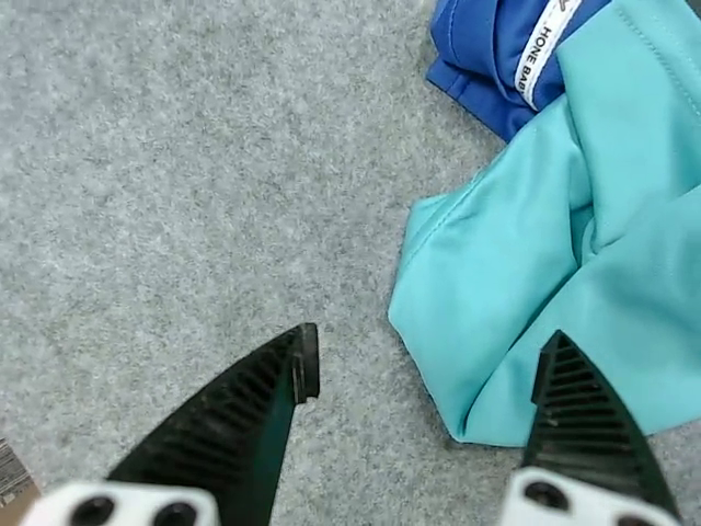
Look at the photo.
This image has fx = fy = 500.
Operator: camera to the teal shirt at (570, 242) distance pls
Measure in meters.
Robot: around 0.202 meters
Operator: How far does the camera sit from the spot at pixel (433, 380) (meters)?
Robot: around 0.218 meters
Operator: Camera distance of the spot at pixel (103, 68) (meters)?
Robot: around 0.229 meters
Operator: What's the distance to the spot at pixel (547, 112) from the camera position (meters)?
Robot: around 0.196 meters
